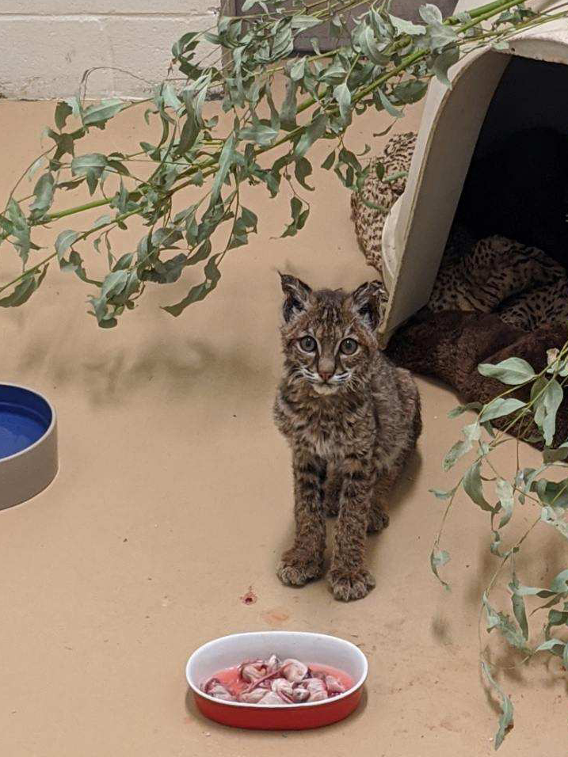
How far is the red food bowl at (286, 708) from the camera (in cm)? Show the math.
Edge pixels: (185, 678), (367, 678)
Real span ~ 28.7 cm
Apparent span = 367 - 185 = 182 px
Focal length ~ 1390 px
Depth = focal length * real span / apparent span = 1390 * 28.7 / 182 = 219.2 cm
